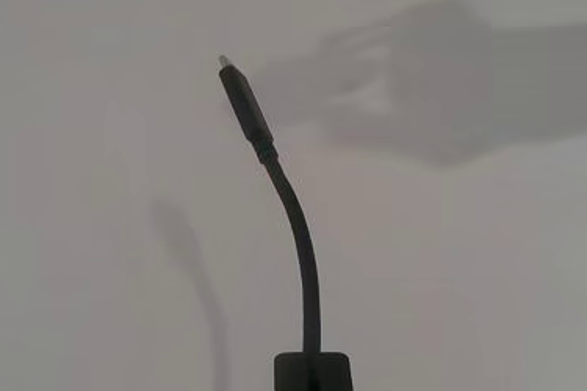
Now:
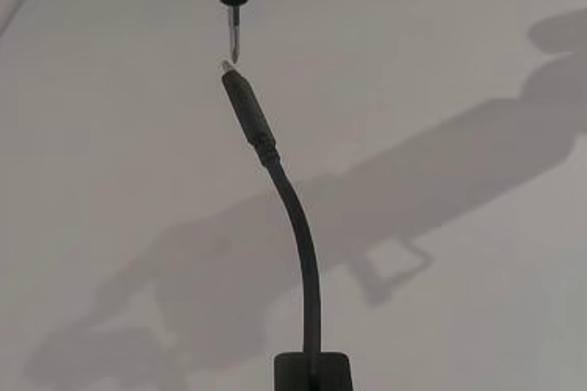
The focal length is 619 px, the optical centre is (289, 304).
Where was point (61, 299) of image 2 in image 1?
[161, 107]
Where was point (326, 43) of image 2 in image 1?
out of view
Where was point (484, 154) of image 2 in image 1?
out of view
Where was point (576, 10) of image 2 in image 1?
out of view
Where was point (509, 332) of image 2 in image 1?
out of view
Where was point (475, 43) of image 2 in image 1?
out of view
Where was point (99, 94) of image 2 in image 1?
out of view
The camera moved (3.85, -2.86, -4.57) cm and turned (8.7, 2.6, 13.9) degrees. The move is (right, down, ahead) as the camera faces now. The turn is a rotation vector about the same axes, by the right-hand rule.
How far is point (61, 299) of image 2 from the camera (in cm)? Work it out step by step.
Match in image 1: (161, 107)
Lens distortion: small
With the camera's turn undone = (161, 107) rotated by (-8.7, -2.6, -13.9) degrees = (104, 243)
Shift in y = 243 − 299 = -56 px
Pixels from centre = 243 − 304 = -61 px
Depth = (focal length × move down − pixels from centre × move ahead) ÷ shift = (619 × (-2.86) − (-61) × (-4.57)) ÷ (-56) = (-1770.34 − 278.77) ÷ (-56) = -2049.11 ÷ (-56) = 36.6 cm
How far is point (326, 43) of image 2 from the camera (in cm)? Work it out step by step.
Match in image 1: out of view, so can't triangulate
Estimated depth ≈ 45.4 cm
